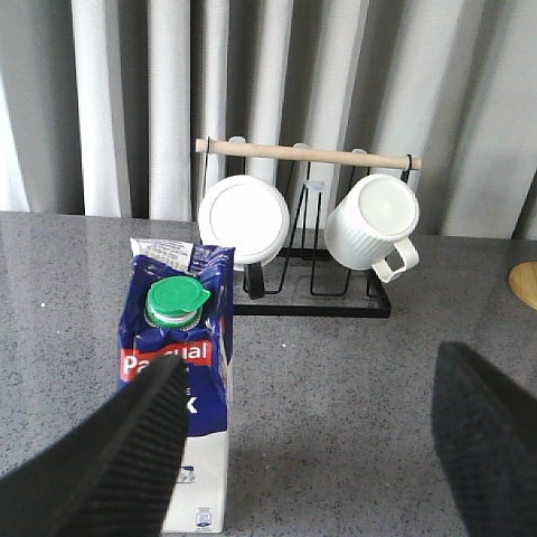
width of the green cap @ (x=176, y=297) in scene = 1.3 inches
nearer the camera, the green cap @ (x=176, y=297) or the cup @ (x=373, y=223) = the green cap
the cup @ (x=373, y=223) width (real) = 4.0 inches
